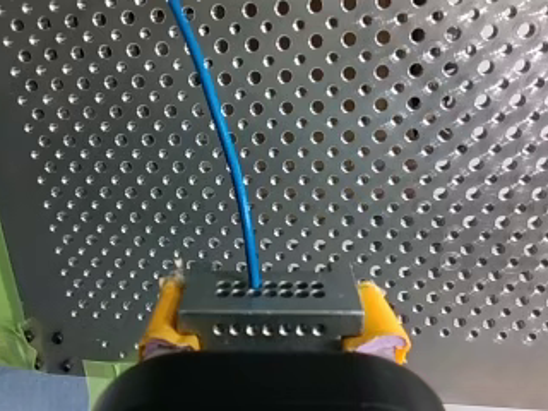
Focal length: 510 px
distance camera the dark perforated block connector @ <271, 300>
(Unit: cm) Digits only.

11.3

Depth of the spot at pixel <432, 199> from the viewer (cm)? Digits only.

34.7

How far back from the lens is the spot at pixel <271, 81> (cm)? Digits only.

33.5

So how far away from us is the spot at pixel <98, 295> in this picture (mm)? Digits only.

424

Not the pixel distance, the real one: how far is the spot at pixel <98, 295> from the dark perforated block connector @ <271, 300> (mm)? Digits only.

348

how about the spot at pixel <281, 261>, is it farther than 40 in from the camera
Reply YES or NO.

NO

